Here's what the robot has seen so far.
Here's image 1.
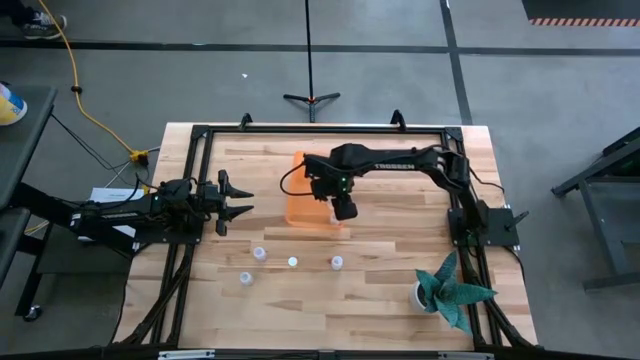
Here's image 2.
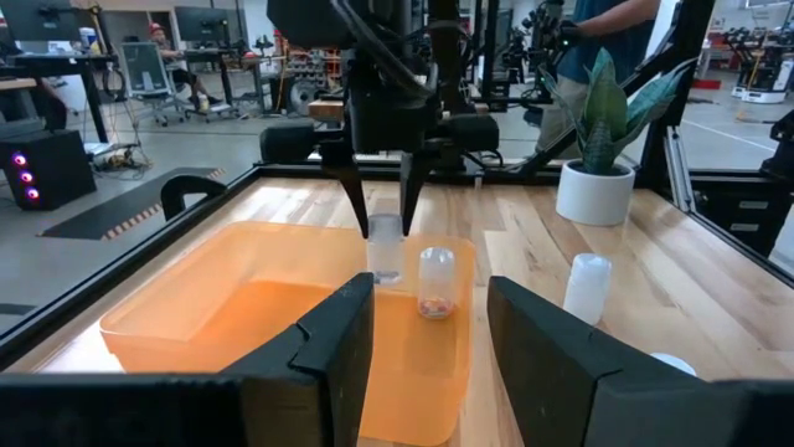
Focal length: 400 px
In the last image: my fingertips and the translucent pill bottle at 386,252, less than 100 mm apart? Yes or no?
No.
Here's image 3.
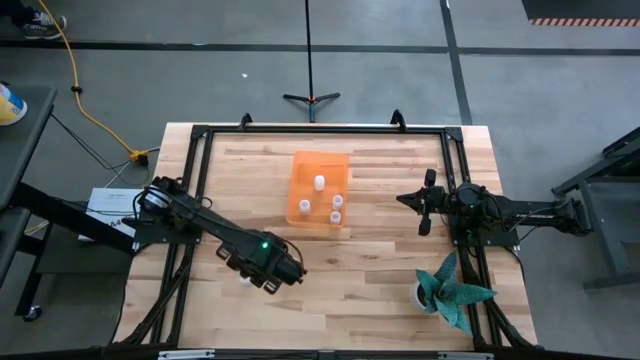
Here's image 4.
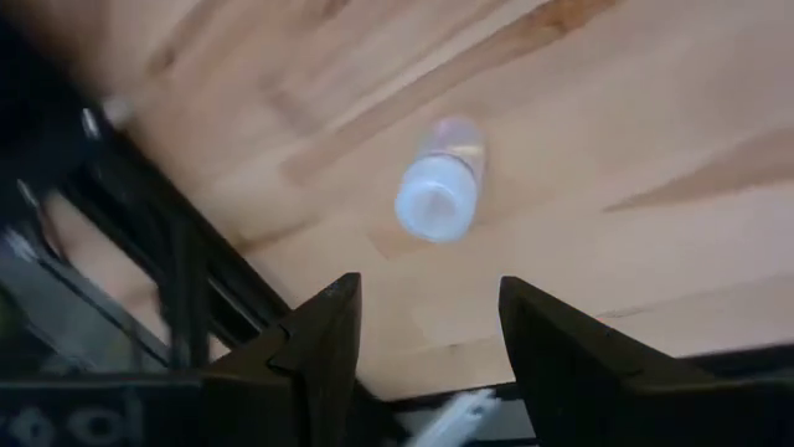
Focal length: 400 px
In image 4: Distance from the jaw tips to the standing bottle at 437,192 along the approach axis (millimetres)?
Approx. 55 mm.
